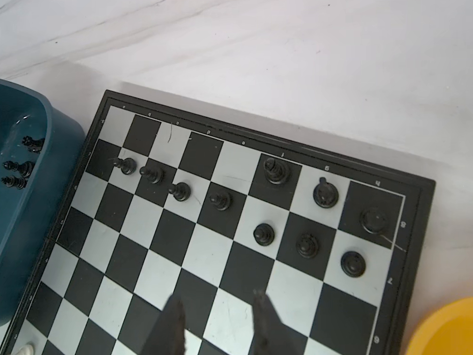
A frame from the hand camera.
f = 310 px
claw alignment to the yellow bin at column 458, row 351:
right: 15cm and down: 12cm
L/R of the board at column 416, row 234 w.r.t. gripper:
right
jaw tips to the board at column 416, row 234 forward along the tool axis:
9cm
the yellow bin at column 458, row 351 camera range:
20cm
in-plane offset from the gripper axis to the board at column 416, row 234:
right: 14cm and down: 6cm
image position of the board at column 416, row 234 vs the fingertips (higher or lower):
higher
